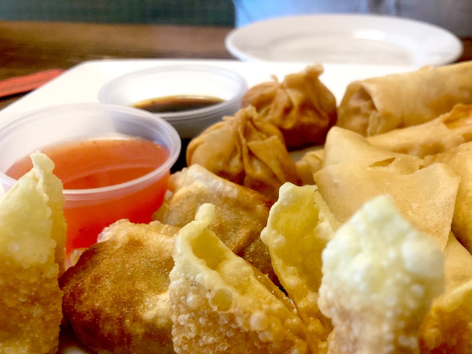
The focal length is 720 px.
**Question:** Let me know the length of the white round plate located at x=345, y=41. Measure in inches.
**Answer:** 5.5 inches

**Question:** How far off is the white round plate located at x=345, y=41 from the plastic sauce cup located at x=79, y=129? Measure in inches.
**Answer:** 8.5 inches

